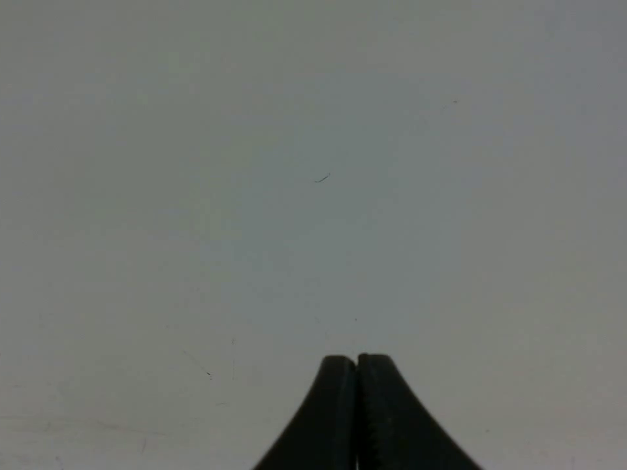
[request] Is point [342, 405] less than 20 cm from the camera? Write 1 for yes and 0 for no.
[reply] 1
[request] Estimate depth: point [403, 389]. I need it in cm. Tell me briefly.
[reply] The camera is 10.0 cm from point [403, 389].
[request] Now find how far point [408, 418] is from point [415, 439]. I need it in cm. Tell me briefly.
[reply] I get 0.6 cm.
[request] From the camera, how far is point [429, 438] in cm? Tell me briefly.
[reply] The depth is 8.2 cm.
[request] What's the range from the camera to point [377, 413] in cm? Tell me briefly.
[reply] About 9.1 cm from the camera.
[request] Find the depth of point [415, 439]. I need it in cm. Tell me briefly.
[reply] 8.1 cm.
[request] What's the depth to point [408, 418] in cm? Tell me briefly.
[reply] Maybe 8.8 cm.
